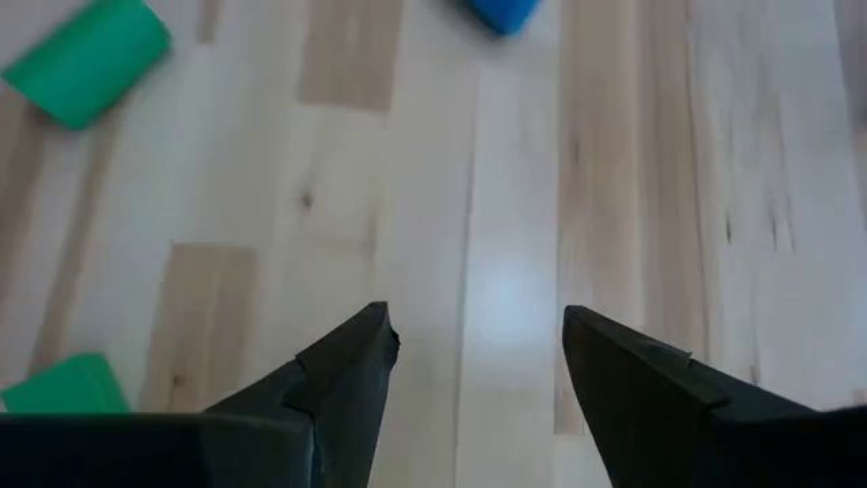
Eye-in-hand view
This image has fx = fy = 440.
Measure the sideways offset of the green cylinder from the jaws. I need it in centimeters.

16.1 centimeters to the left

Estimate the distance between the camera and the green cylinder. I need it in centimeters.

18.2 centimeters

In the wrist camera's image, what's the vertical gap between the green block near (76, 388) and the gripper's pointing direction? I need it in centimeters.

5.2 centimeters down

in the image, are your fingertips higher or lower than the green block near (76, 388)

higher

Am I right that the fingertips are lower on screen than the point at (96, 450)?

no

